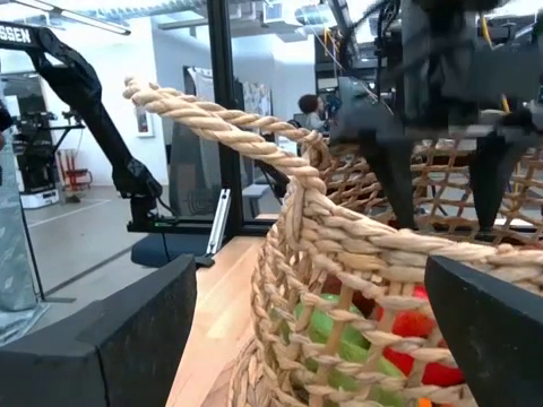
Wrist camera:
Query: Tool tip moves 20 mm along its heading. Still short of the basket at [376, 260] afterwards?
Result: yes
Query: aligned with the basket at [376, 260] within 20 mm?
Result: no
